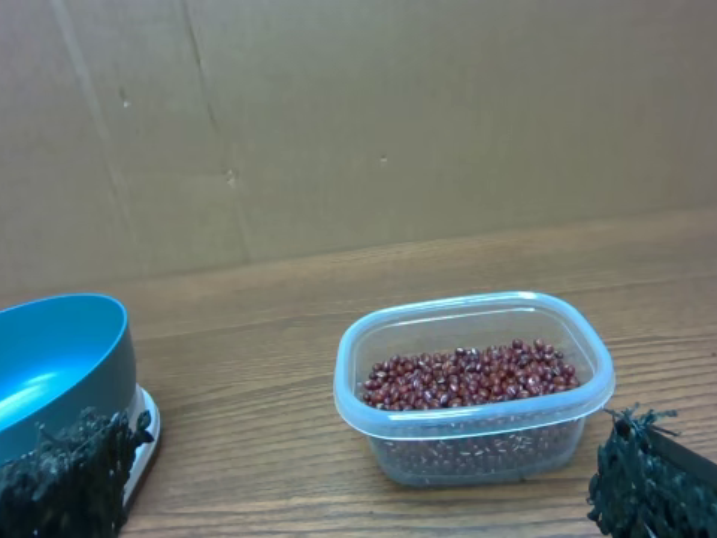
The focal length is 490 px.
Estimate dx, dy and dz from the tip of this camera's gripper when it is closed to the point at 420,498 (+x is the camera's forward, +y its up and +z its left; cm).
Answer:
(19.4, -10.3, -3.5)

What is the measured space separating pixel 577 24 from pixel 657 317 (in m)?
0.32

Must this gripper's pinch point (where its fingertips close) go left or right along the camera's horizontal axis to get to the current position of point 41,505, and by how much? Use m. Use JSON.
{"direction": "left", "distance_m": 0.048}

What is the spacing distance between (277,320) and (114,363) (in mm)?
208

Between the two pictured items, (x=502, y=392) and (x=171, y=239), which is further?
(x=171, y=239)

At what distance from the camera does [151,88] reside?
558 mm

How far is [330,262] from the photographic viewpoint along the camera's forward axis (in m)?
0.61

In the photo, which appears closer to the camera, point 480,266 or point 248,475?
point 248,475

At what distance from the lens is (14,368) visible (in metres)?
0.38

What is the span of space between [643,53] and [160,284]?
0.64 m

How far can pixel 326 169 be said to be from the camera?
0.59 meters

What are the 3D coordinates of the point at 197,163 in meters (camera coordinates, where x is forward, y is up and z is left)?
(0.596, 0.129, 0.196)

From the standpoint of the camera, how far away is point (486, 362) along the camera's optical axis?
0.32 metres

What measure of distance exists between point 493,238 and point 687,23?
308 mm

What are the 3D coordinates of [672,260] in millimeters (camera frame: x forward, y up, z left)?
(486, 8, -324)

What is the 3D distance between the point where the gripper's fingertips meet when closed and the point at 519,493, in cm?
22.9

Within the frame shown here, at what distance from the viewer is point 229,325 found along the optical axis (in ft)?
1.68

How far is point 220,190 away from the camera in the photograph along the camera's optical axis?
610mm

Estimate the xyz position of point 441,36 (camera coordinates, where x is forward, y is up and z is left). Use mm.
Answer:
(522, 253, -91)

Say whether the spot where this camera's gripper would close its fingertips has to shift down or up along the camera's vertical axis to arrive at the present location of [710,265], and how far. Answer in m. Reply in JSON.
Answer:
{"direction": "up", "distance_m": 0.038}

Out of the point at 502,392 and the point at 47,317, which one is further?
the point at 47,317

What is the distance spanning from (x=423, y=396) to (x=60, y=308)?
286 mm

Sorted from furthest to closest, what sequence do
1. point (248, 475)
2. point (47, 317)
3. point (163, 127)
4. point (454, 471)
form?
point (163, 127)
point (47, 317)
point (248, 475)
point (454, 471)

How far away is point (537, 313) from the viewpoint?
13.12 inches

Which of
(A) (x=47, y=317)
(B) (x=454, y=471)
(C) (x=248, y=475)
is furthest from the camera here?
(A) (x=47, y=317)

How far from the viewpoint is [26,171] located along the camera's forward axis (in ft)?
1.99

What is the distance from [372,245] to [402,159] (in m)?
0.12
